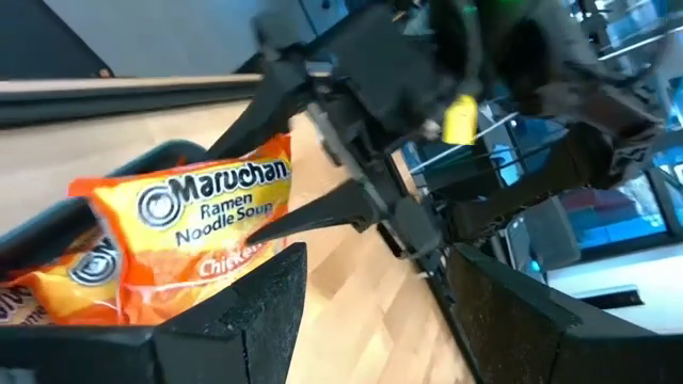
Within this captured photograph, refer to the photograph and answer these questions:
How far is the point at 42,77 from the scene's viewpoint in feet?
3.241

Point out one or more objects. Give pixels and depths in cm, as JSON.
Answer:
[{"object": "bins", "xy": [41, 237], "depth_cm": 18.5}]

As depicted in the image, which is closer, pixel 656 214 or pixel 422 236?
pixel 422 236

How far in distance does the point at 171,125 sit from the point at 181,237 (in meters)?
0.232

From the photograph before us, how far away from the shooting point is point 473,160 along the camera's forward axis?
111.6 cm

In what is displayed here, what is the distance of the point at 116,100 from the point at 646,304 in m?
3.879

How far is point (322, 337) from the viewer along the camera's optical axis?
17.06 inches

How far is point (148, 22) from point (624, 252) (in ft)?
13.253

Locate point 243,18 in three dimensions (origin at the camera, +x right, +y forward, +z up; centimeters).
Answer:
(-58.1, 197.8, 102.2)

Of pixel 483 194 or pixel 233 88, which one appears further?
pixel 483 194

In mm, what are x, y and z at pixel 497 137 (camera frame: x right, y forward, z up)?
(518, 1165, 199)

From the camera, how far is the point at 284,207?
0.232 m

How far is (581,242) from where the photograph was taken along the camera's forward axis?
3328 mm

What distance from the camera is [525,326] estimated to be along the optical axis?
6.7 cm

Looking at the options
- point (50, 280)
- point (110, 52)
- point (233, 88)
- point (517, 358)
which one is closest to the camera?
point (517, 358)

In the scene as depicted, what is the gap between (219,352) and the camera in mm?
50

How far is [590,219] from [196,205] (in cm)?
388.8

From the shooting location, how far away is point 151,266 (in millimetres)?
166
